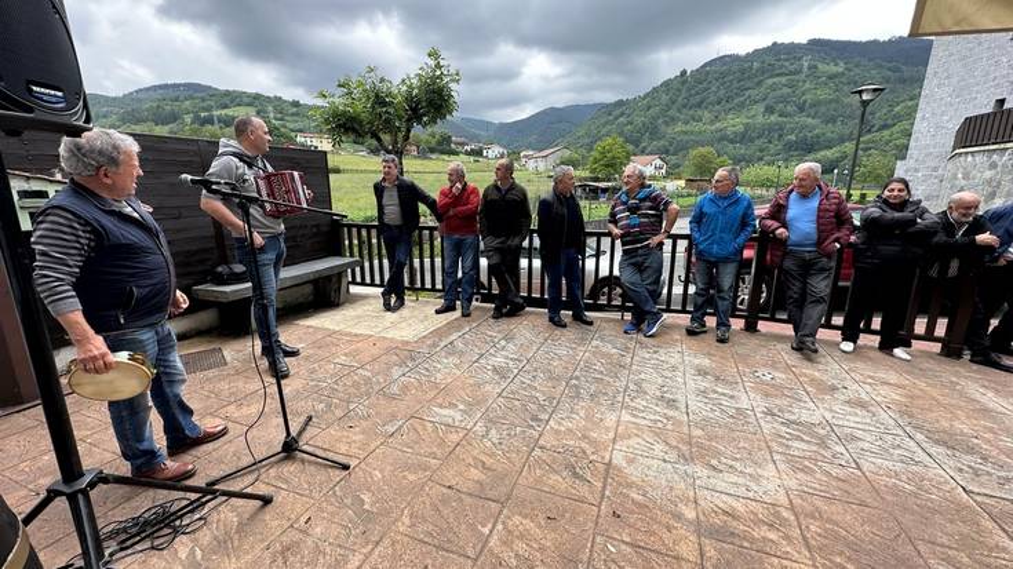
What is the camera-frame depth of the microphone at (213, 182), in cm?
171.1
